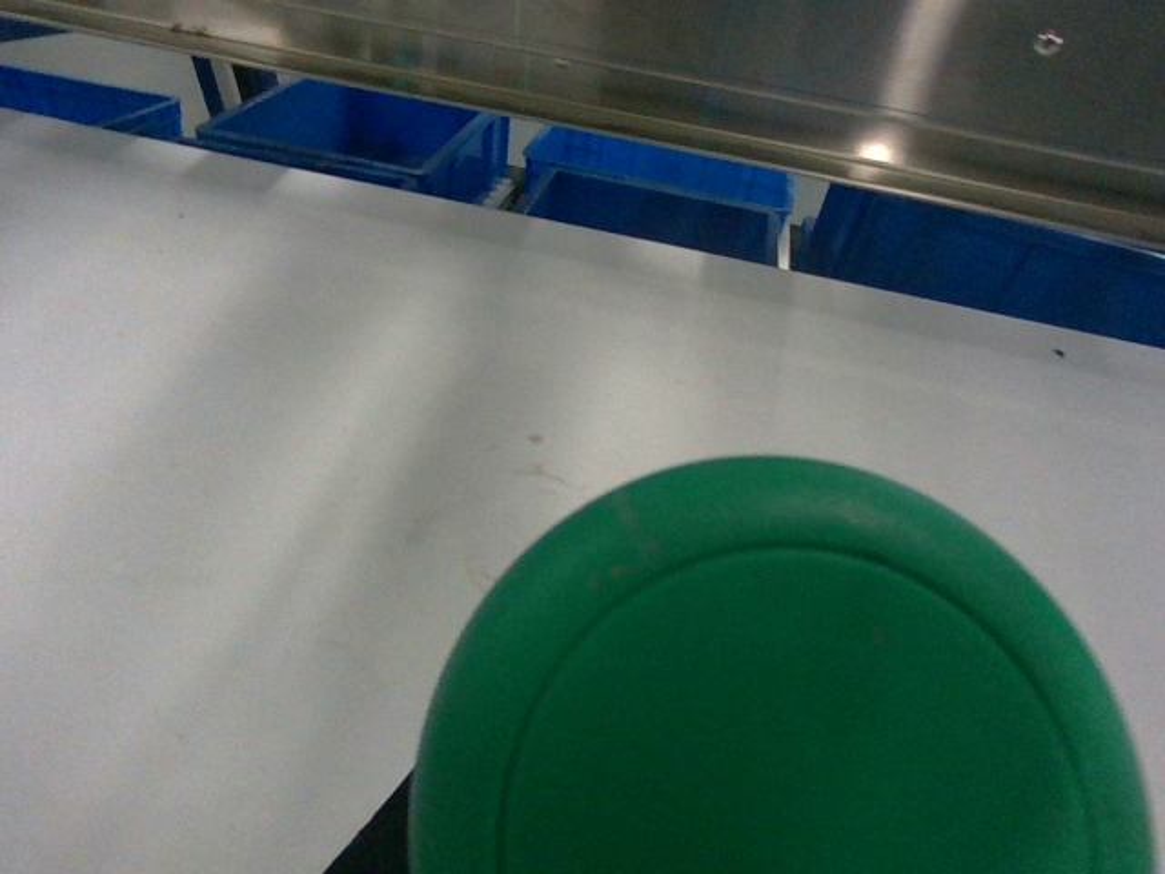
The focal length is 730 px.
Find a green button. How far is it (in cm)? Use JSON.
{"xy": [783, 692], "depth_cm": 6.5}
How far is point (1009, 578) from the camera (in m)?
0.068
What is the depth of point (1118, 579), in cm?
31.6
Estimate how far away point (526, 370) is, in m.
0.362
